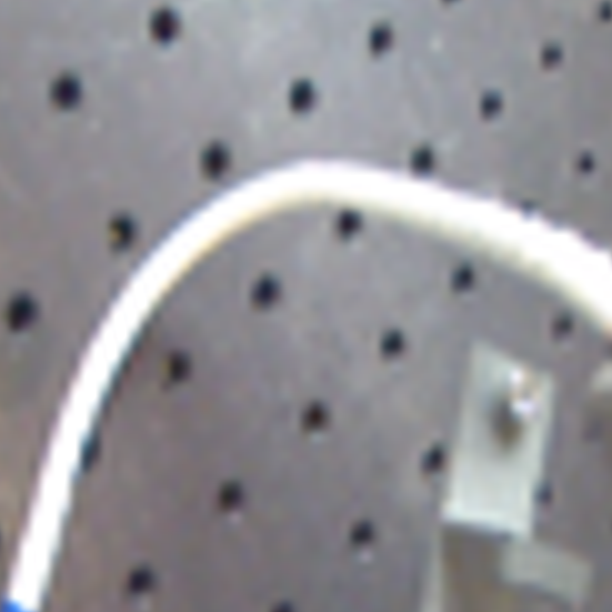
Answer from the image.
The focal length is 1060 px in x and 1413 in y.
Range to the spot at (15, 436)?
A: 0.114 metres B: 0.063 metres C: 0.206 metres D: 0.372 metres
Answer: C
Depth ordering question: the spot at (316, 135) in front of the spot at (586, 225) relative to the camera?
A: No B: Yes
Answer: B
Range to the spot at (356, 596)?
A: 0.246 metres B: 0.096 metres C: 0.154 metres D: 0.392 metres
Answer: A
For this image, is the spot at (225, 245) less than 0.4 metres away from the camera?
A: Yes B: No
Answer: A
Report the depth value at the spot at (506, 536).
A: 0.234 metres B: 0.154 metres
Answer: A
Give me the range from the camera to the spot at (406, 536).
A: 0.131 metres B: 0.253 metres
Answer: B
